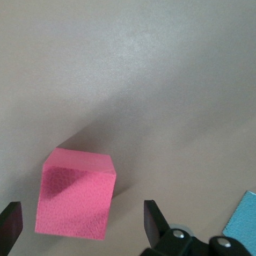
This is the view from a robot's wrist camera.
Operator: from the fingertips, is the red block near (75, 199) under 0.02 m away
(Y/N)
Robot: Y.
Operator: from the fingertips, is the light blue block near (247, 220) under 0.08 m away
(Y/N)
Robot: N.
